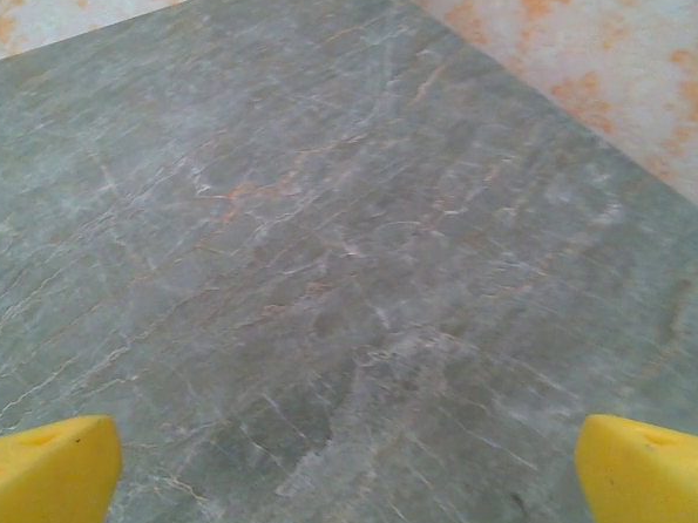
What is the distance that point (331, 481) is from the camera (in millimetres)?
174

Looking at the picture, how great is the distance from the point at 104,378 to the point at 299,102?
8.24 inches

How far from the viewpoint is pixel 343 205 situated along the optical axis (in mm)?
255

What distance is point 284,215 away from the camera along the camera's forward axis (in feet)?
0.836

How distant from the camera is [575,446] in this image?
174 millimetres

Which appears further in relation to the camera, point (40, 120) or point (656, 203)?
point (40, 120)

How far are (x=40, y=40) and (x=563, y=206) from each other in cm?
43.5

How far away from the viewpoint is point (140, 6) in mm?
405

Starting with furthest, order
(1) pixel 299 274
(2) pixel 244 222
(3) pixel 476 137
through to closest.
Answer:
(3) pixel 476 137 > (2) pixel 244 222 > (1) pixel 299 274

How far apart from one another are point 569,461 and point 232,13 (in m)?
0.411

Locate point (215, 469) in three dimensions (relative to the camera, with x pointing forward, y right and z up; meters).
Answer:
(0.179, -0.053, -0.082)

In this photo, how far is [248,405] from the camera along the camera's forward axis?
194 millimetres

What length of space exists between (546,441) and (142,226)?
22.8 centimetres

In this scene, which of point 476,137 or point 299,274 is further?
point 476,137

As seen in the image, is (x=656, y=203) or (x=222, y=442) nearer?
(x=222, y=442)

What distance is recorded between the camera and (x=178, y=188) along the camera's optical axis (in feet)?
0.900

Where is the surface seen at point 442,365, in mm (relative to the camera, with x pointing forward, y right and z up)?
(197, 40, -45)

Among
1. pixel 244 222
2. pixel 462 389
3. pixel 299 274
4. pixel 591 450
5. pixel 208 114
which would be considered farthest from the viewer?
pixel 208 114

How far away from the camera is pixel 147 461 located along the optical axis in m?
0.183

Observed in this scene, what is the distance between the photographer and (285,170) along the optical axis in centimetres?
27.5

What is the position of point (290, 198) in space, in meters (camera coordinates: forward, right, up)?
(0.262, -0.034, 0.036)

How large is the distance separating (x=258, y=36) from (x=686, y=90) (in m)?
0.298

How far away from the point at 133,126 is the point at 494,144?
24.0 centimetres
